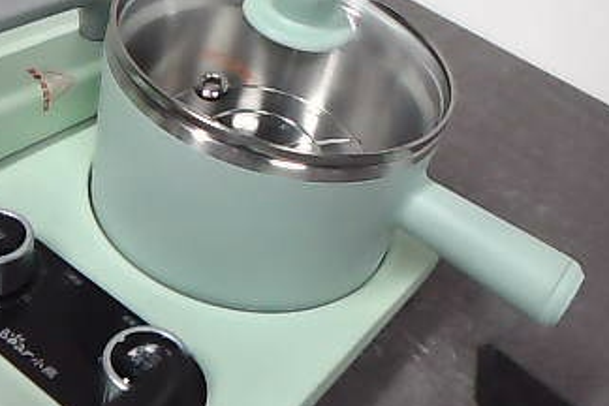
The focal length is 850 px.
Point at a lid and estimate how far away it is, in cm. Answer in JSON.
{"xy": [277, 62], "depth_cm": 40.4}
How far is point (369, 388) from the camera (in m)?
0.430
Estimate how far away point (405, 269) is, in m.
0.423
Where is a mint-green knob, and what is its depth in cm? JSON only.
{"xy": [299, 12], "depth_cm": 35.9}
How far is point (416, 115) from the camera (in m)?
0.399
